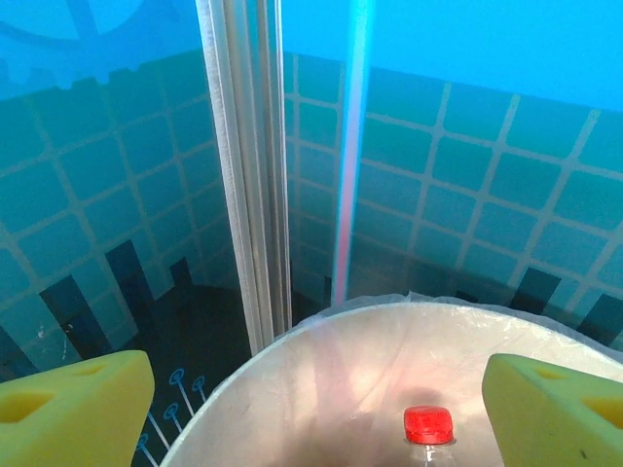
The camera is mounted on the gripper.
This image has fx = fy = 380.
(1) Find the depth of the red cap at (428, 425). Report lengths in m.
Solution: Approximately 0.236m.
(2) Between the point at (262, 143) and the point at (370, 359), what's closest to the camera?
Solution: It looks like the point at (370, 359) is nearer.
(3) Estimate how far from the lens the point at (399, 303) is. Report lengths in m.
Solution: Its depth is about 0.219m.
(4) Which is at less depth: the point at (511, 334) or the point at (322, 99)?
Solution: The point at (511, 334) is closest.
(5) distance camera the point at (276, 382)
Report lengths in m.
Solution: 0.208m from the camera.
(6) Let me know the depth of the point at (447, 233). Report lengths in m.
Solution: Its depth is about 0.274m.
